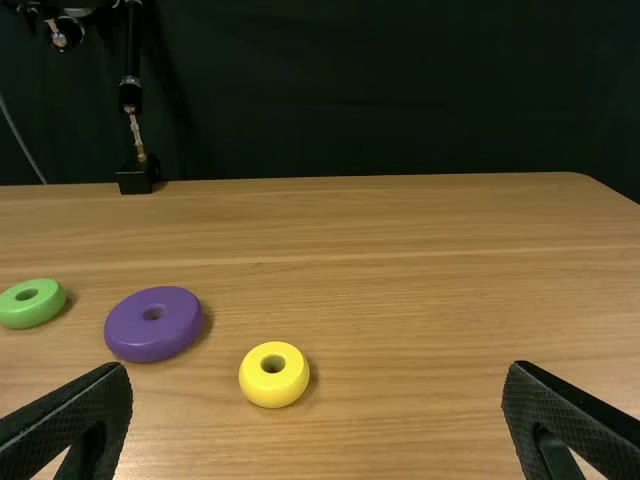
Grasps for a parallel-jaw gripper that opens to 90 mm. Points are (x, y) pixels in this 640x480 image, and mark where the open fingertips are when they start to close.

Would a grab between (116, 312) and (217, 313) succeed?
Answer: Yes

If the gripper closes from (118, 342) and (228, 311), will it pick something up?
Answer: No

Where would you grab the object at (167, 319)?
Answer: [[98, 347], [209, 310]]

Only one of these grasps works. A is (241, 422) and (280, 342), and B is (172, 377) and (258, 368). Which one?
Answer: A

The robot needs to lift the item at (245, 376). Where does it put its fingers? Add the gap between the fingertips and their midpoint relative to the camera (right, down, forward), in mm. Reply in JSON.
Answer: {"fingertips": [[225, 387], [322, 374]], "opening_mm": 69, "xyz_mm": [-28, 99, 276]}

